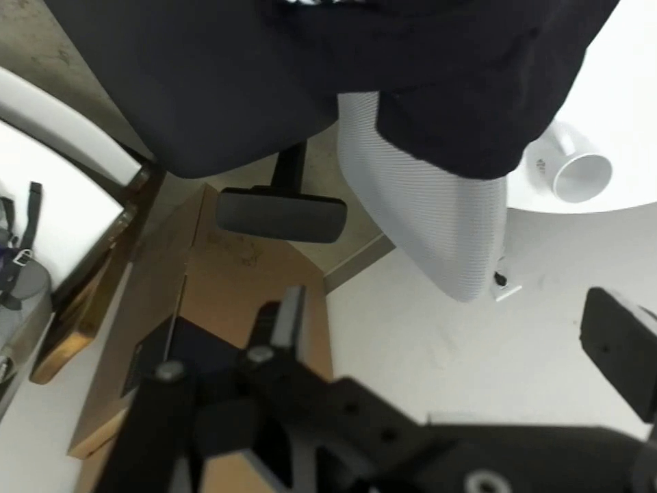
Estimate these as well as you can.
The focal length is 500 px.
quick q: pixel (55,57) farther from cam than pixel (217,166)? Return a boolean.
True

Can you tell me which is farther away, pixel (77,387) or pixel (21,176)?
That would be pixel (77,387).

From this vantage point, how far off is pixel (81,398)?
1.28 m.

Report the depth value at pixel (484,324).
It's 1.25 m away.

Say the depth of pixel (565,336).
1.09 m or so.

